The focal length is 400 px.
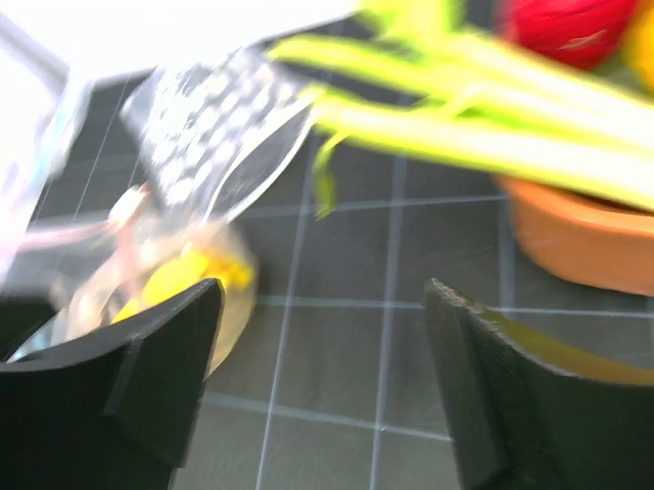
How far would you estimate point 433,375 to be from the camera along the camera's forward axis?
1.129 ft

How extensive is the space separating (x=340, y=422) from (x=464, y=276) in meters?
0.174

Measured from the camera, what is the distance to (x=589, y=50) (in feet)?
0.641

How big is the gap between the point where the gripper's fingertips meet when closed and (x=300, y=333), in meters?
0.270

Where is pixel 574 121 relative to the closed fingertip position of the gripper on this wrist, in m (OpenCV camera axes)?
(0.112, -0.072, 0.026)

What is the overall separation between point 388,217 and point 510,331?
12.82 inches

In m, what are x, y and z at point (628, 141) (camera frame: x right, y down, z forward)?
(0.130, -0.045, 0.171)

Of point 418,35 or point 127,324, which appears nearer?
point 127,324

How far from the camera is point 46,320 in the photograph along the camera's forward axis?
0.244m

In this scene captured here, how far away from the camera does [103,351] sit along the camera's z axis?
0.256 ft

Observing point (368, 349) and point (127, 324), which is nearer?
point (127, 324)

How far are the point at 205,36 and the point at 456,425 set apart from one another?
706 millimetres

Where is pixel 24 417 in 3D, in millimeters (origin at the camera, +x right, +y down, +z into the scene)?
(-43, 24, 56)

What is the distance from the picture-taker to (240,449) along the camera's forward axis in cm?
38.8

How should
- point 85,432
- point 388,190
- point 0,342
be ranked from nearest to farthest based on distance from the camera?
point 85,432
point 0,342
point 388,190

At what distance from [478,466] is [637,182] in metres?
0.145

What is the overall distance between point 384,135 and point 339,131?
2.3cm

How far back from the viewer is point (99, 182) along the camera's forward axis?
64.5cm

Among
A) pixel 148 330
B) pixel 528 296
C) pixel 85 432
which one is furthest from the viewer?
pixel 528 296

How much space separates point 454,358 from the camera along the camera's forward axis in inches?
4.64

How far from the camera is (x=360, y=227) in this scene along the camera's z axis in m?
0.426

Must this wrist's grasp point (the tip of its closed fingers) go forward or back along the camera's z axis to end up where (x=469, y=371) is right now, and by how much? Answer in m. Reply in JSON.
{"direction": "back", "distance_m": 0.044}

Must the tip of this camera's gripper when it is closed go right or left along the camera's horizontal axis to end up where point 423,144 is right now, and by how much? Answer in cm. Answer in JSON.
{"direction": "right", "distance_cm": 4.8}

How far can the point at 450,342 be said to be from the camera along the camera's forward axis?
0.122 metres

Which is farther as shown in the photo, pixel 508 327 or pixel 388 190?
pixel 388 190

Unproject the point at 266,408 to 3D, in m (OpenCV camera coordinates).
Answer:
(-0.061, 0.162, 0.393)

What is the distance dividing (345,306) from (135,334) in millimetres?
318
